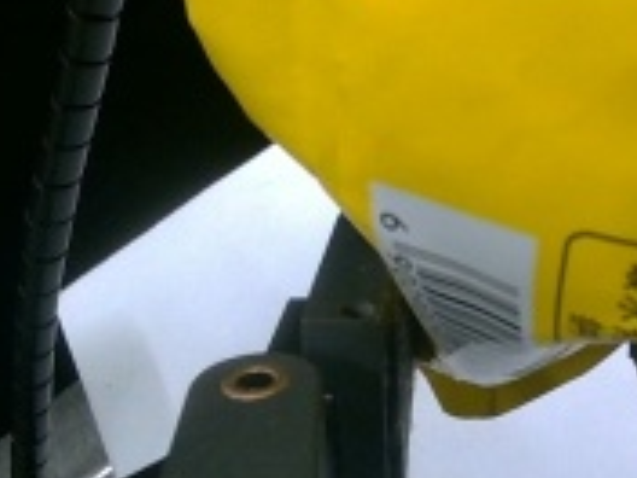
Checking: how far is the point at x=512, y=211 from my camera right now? 5.8 centimetres
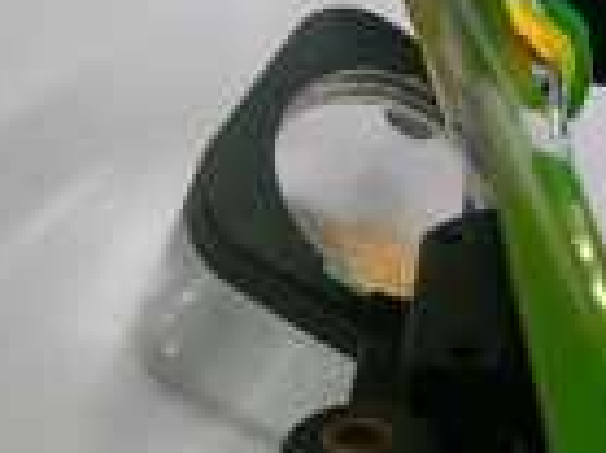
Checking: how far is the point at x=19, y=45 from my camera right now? 28.9 centimetres
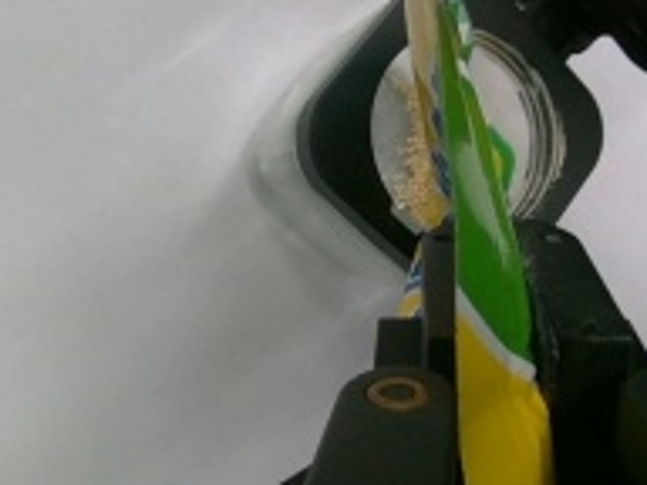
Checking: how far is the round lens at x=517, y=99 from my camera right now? 20.5 centimetres
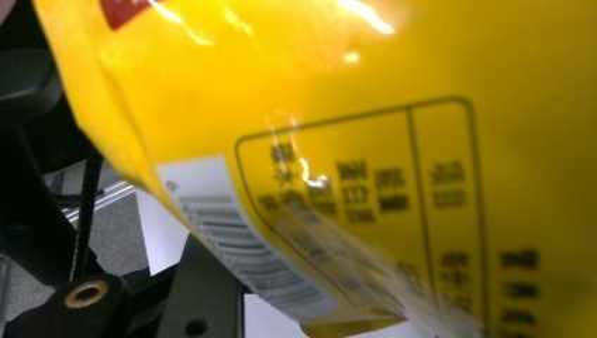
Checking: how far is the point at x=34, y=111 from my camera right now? 20.3 centimetres
